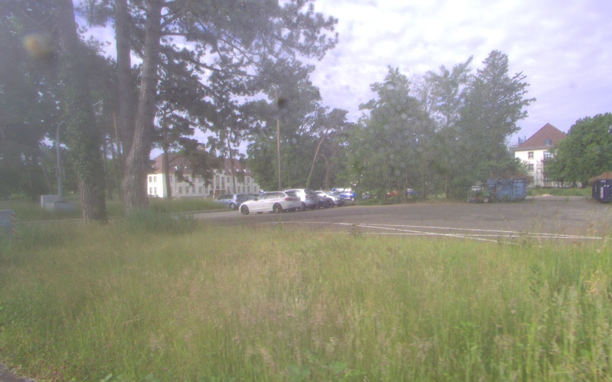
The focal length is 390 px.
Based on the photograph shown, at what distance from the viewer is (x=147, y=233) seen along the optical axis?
9.99 m

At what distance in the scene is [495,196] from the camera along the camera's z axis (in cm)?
2664

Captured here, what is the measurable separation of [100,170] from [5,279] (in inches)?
303

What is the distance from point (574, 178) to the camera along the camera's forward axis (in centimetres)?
6416

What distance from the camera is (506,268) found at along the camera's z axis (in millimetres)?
4948

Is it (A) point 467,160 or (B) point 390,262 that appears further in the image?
(A) point 467,160

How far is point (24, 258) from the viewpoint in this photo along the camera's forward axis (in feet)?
24.6

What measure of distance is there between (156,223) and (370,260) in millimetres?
6959

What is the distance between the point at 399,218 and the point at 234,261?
10.6 metres

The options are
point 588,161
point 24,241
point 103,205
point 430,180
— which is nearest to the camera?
point 24,241

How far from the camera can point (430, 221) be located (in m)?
13.6

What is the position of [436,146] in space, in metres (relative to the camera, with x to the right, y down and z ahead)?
(10.58, -3.47, 30.82)

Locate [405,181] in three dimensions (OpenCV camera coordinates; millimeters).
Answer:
(8541, -789, 32431)

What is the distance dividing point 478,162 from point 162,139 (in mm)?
34111

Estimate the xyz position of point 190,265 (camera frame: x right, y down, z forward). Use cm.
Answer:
(-185, 117, 631)

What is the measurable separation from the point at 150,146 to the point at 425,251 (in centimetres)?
1087

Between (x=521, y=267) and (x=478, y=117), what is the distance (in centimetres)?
2733

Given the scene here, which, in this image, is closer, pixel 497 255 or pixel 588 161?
pixel 497 255

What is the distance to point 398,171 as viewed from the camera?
30.9 m

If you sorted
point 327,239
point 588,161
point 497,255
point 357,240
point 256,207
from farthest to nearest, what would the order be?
point 588,161 > point 256,207 > point 357,240 > point 327,239 > point 497,255

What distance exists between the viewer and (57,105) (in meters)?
37.5

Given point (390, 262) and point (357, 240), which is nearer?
point (390, 262)

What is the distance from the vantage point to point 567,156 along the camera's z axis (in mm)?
64796
